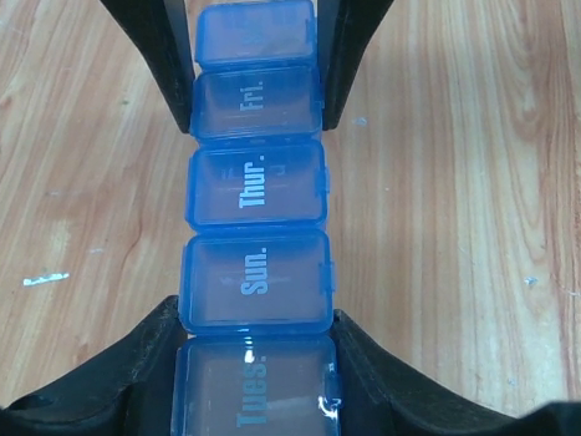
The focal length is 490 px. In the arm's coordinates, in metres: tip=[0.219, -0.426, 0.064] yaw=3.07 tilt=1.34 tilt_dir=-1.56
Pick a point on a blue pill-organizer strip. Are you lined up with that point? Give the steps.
Blue pill-organizer strip: pixel (256, 187)
Going straight down, the gripper lands at: (265, 314)
Gap right in the picture ~ 0.006 m
Gap up in the picture ~ 0.027 m
Picture right, in the arm's axes = (cos(yaw), sin(yaw)) = (cos(3.07), sin(3.07)) = (-0.997, 0.072)
Picture up, in the arm's axes = (-sin(yaw), cos(yaw)) = (-0.072, -0.997)
Move = gap right * picture right + gap up * picture up = 0.006 * (-0.997, 0.072) + 0.027 * (-0.072, -0.997) = (-0.008, -0.026) m
New position = tip + move = (0.219, -0.426) + (-0.008, -0.026) = (0.211, -0.452) m
Distance to move = sqrt((-0.008)**2 + (-0.026)**2) = 0.027 m
Lined up (within 0.02 m)? 0.027 >= 0.02, so no
